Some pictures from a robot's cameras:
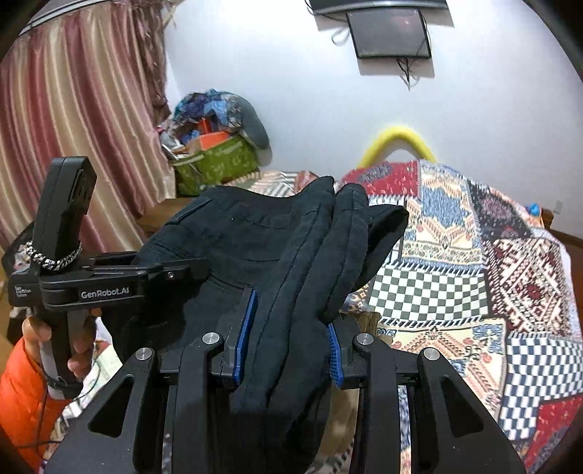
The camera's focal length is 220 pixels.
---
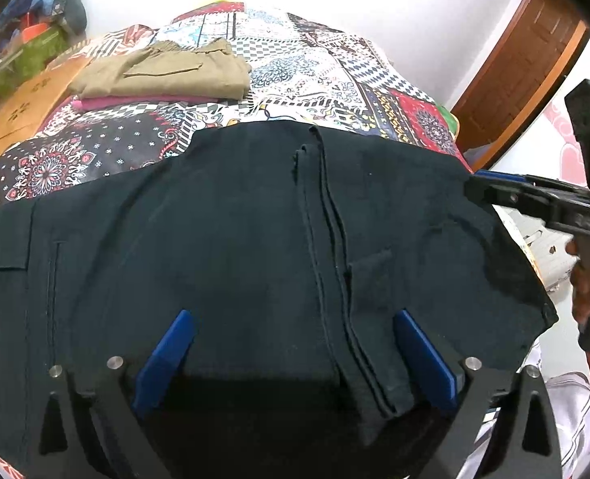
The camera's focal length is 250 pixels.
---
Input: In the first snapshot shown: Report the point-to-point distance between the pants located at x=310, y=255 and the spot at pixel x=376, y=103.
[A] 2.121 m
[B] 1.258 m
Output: B
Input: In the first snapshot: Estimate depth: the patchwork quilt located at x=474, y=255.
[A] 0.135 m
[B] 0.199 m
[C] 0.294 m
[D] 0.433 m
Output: C
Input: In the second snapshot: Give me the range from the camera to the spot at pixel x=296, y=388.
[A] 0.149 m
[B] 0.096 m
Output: B
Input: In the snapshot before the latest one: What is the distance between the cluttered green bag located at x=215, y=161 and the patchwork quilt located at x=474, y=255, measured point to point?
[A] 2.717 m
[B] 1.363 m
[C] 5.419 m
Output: B
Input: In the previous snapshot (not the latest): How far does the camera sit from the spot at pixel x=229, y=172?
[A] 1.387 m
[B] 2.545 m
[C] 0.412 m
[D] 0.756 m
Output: A
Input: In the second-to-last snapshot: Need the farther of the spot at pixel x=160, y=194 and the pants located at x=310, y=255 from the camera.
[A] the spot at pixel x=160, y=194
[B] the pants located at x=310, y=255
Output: A
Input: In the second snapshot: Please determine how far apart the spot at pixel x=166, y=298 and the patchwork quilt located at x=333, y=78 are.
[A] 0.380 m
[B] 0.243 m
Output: A
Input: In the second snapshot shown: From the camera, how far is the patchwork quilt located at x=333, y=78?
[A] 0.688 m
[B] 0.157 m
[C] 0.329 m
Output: C
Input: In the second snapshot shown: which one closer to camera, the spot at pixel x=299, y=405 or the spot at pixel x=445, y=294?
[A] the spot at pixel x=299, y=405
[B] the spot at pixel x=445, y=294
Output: A
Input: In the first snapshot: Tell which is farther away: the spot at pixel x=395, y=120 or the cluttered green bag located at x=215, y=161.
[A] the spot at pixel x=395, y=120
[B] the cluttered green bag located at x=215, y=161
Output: B
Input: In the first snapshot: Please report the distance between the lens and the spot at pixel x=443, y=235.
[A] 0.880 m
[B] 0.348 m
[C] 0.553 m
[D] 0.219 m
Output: B
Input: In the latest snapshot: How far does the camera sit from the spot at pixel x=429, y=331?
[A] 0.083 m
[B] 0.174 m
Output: A
